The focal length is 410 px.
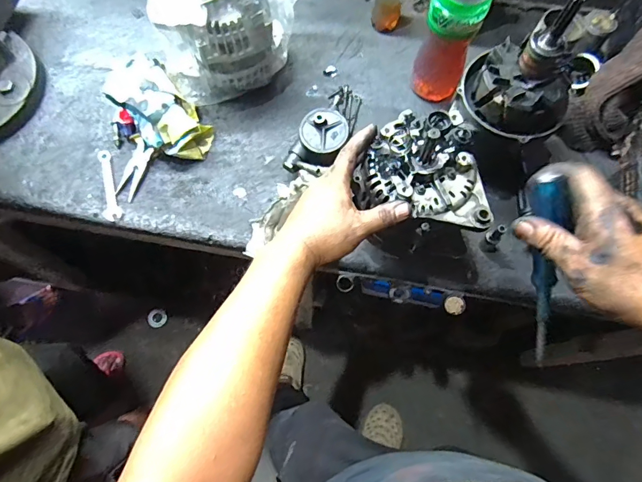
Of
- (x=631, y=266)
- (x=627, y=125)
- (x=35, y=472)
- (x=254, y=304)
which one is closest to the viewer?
(x=631, y=266)

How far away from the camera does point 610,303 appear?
0.307 m

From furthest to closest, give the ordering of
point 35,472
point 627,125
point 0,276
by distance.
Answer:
point 0,276 > point 627,125 > point 35,472

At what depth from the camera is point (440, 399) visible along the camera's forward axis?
4.453 ft

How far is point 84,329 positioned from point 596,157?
4.997 feet

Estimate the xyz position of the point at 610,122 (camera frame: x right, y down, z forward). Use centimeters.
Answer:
(45.8, -18.7, 65.4)

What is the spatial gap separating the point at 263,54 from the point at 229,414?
0.526m

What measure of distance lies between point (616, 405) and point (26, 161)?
5.661 ft

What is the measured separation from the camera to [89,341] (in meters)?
1.416

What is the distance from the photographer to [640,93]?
631 millimetres

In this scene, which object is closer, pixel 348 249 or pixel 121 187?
pixel 348 249

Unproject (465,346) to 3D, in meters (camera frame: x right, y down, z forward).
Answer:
(0.479, 0.350, 1.367)

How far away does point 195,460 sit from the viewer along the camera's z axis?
29.6cm

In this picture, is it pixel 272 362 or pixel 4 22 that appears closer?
pixel 272 362

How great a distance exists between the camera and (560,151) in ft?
2.261

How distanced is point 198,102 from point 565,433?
1.531 m

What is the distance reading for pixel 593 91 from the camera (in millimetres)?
648

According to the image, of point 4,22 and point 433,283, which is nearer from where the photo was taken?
point 433,283

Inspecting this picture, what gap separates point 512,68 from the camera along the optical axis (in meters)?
0.502

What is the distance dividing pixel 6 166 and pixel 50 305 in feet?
2.806

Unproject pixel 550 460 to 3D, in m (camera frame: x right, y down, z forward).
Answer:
(0.703, 0.672, 1.266)

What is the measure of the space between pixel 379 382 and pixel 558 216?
1.138 metres

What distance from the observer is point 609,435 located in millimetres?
1349
